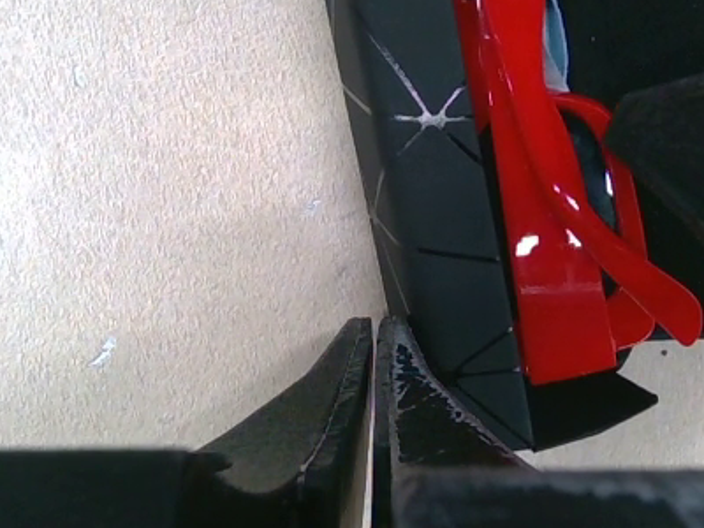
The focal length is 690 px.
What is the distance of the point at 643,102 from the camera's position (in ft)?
0.42

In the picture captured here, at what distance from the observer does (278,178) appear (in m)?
0.15

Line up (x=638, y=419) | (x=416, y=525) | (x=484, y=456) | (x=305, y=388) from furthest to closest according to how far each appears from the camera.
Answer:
(x=638, y=419) > (x=305, y=388) > (x=484, y=456) > (x=416, y=525)

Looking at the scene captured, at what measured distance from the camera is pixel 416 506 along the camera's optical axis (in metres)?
0.03

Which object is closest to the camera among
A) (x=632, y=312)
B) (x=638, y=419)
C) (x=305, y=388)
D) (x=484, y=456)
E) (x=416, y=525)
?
(x=416, y=525)

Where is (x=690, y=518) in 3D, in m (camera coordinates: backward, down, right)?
(-0.031, 0.012, 0.016)

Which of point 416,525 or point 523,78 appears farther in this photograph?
point 523,78

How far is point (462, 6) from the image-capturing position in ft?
0.41

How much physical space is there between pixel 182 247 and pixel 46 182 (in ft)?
0.10

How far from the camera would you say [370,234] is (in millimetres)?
161

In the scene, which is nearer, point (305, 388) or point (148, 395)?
point (305, 388)

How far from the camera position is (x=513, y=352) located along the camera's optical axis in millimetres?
137

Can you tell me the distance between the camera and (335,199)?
0.518 feet

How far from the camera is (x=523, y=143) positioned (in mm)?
132

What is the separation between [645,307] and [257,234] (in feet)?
0.28

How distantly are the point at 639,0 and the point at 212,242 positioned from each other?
111 mm

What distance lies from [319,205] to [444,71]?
48 mm

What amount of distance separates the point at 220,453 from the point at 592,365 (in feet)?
0.31

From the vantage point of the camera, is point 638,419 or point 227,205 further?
point 638,419

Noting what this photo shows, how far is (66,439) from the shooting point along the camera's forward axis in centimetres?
15.7

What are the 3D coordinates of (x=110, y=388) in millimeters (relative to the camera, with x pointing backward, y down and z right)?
(-156, 27, -52)

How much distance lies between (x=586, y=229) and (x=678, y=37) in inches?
2.09

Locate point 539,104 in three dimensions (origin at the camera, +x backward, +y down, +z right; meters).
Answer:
(-0.130, -0.031, 0.037)
